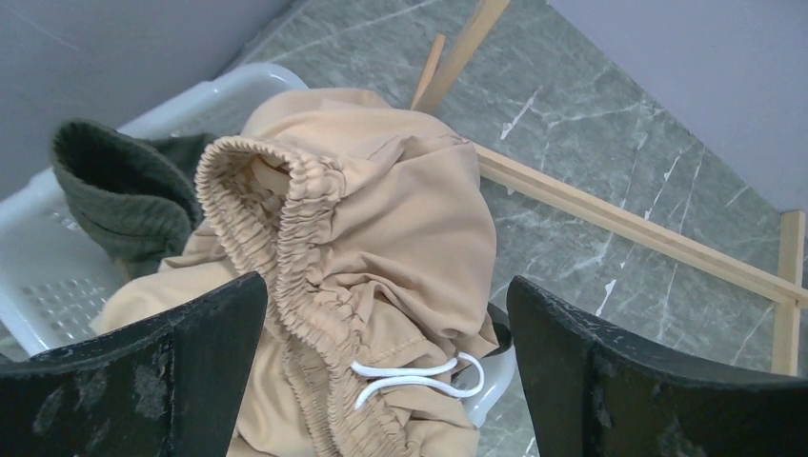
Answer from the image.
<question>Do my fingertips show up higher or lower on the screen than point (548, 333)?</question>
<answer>The fingertips are higher in the picture.</answer>
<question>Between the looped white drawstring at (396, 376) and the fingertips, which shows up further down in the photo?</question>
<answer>The looped white drawstring at (396, 376) is further down in the photo.</answer>
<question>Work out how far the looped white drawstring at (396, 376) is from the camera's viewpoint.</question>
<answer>From the viewpoint of this photo, the looped white drawstring at (396, 376) is 23.9 cm away.</answer>
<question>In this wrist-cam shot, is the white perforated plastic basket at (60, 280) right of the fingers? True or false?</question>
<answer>False.</answer>
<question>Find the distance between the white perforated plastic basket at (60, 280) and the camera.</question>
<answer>From where the picture was taken, the white perforated plastic basket at (60, 280) is about 31.5 cm away.</answer>
